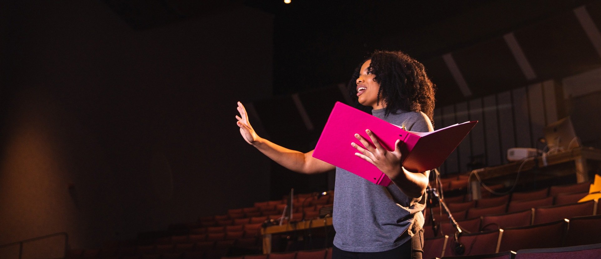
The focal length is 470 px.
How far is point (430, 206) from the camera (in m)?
2.850
